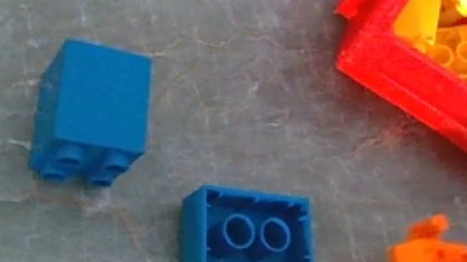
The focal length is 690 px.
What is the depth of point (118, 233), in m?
0.251
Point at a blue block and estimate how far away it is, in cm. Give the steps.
Position in the image: (92, 94)
Edge pixels: (83, 177), (103, 45)
Size in the image = √((103 - 83)² + (177 - 45)²) = 134 px
Real size ≈ 4.8 cm
Distance = focal length · real size / size in the image = 690 · 4.8 / 134 = 24.7 cm
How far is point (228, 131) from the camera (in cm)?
30.0
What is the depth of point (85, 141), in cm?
22.6
